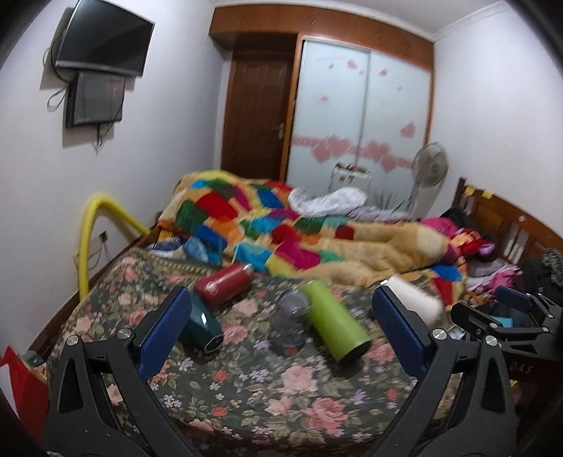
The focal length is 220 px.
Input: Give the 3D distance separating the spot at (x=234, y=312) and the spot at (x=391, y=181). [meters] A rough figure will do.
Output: 2.27 meters
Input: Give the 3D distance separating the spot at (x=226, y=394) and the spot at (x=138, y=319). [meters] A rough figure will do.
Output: 0.25 meters
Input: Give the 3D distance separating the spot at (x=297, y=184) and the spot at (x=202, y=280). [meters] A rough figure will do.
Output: 2.02 meters
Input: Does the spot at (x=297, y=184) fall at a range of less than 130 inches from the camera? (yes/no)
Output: Yes
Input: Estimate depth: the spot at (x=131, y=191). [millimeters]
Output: 1282 millimeters
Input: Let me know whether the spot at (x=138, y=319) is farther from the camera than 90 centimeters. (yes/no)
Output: No
